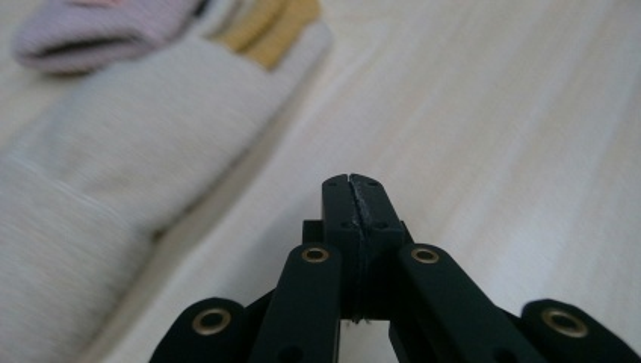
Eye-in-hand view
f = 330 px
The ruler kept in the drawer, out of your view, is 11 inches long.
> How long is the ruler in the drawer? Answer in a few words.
11 inches
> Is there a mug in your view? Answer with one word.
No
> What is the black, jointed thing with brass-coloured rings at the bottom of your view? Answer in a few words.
My own gripper
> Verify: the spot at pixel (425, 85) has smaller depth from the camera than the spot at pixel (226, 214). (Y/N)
N
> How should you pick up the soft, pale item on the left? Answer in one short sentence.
Pinch a fold of the fabric gently and lift it slowly.
